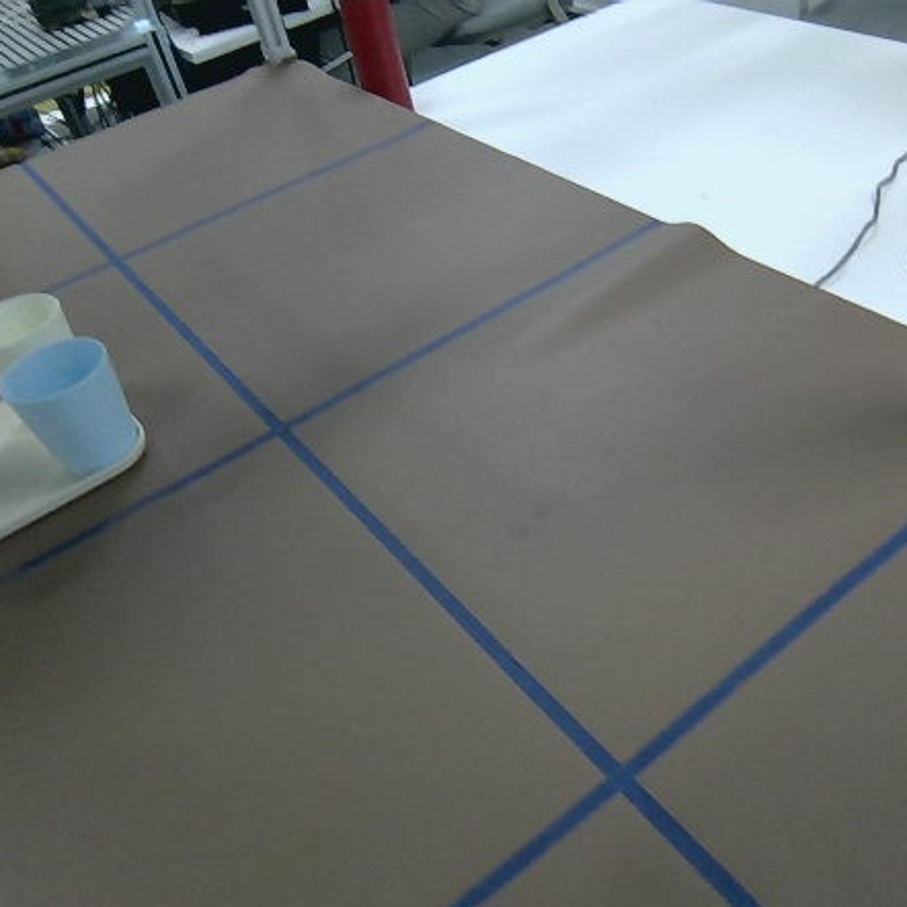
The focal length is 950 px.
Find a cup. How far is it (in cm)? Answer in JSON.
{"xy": [60, 388], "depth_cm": 71.0}
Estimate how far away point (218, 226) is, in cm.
101.5
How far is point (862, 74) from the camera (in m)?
1.303
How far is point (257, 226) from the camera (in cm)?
100.1
